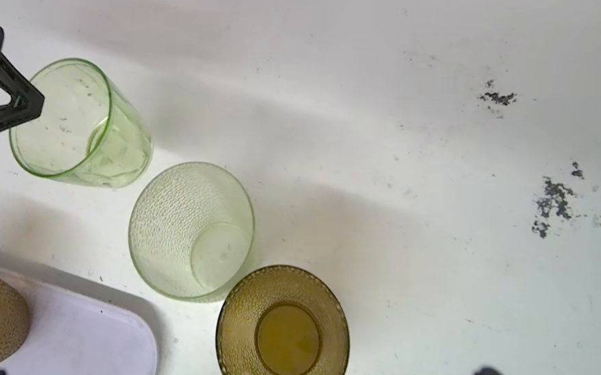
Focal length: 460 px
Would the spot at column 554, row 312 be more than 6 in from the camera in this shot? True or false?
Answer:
true
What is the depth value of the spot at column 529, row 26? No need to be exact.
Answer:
around 17 in
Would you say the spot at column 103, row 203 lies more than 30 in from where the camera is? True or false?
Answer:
false
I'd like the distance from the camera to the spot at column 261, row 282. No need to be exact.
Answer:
around 12 in
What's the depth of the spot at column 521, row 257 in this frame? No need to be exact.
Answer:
around 15 in
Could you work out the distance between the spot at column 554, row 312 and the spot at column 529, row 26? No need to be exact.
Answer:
around 9 in
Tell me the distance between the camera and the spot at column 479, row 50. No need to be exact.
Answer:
around 17 in
